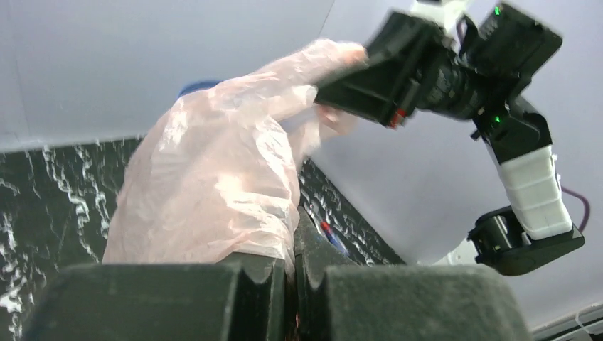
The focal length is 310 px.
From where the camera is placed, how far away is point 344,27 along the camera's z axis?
3.178ft

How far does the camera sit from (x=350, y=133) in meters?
1.021

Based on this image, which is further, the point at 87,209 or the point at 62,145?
the point at 62,145

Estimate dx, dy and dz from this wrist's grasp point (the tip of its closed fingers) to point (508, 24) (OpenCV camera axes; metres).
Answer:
(0.202, -0.158, 0.136)

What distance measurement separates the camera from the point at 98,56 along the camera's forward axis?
0.669 m

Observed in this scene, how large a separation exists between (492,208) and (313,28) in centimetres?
75.0

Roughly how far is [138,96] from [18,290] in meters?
0.491

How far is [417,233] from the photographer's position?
92.3cm

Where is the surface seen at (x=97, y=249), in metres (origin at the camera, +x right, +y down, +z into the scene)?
(-0.390, 0.150, 0.599)

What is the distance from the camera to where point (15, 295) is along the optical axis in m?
0.498

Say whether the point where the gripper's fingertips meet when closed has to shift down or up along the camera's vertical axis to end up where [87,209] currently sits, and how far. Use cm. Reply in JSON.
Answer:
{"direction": "down", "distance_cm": 5.9}

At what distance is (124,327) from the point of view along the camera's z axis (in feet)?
0.096

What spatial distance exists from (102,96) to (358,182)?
0.773 metres

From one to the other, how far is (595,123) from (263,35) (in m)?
0.808

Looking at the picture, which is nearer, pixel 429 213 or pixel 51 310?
pixel 51 310

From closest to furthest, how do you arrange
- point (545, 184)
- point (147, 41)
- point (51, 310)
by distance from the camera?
point (51, 310) → point (545, 184) → point (147, 41)

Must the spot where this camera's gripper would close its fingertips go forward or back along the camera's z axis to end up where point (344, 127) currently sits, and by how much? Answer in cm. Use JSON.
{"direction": "forward", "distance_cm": 16.9}

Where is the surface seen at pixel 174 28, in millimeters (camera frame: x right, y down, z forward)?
(-290, -348, 729)

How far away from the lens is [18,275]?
0.517 m

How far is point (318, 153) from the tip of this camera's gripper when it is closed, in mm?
993

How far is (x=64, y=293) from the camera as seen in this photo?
31mm

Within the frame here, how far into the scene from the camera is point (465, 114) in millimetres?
340

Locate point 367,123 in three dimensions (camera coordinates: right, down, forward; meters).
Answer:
(0.224, -0.158, 0.968)

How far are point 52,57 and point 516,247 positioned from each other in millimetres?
922

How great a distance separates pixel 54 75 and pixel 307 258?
2.606ft

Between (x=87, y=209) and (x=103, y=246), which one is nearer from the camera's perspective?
(x=103, y=246)

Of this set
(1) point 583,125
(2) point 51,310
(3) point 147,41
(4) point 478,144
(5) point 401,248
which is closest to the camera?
(2) point 51,310
